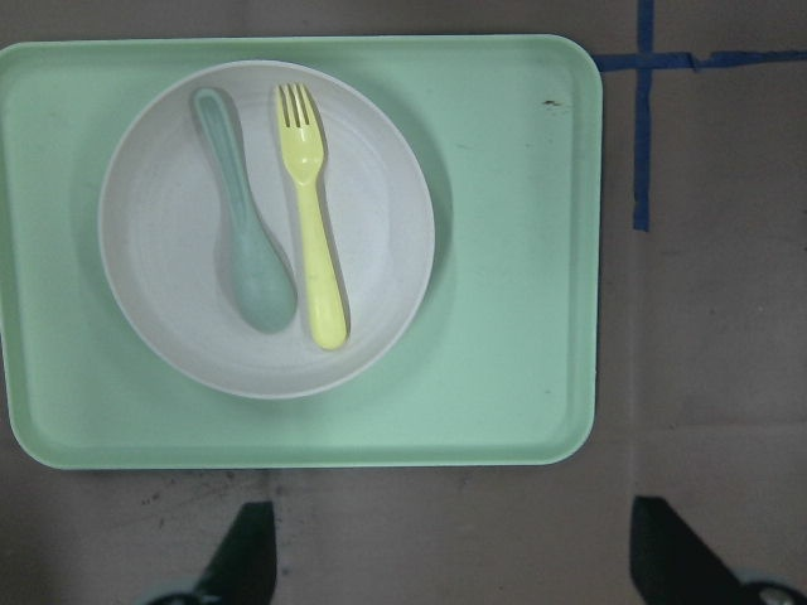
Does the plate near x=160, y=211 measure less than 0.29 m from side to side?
yes
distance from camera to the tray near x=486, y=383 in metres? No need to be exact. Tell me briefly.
Roughly 0.38 m from the viewpoint.
